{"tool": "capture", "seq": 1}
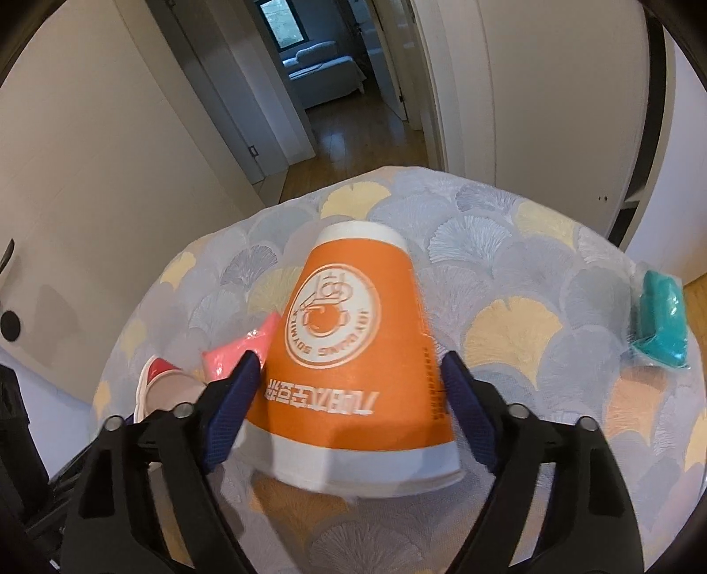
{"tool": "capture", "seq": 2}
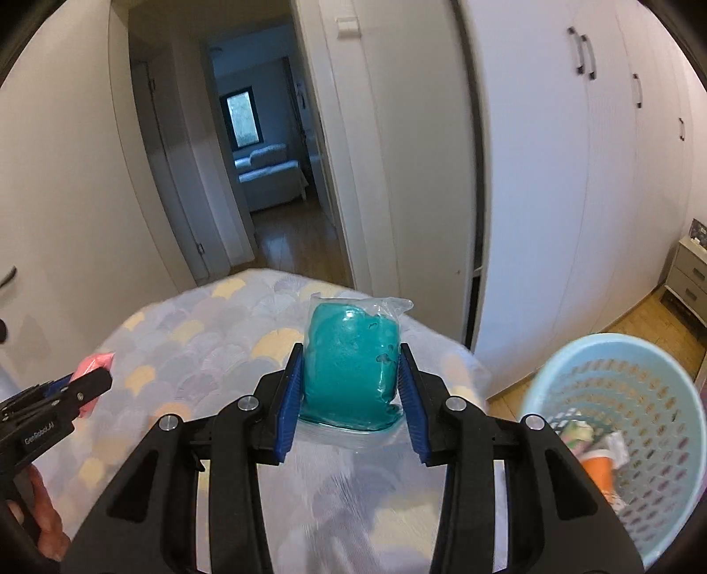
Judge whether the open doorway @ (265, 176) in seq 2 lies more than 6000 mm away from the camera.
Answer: No.
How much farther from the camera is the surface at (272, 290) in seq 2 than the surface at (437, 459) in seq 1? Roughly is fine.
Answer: 260 mm.
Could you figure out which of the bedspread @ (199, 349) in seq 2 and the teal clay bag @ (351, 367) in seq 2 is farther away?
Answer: The bedspread.
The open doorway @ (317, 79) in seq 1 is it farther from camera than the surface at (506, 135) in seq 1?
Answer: Yes.
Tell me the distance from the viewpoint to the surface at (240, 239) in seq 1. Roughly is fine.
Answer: 237 mm.
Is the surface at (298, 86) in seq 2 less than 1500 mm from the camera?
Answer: No.
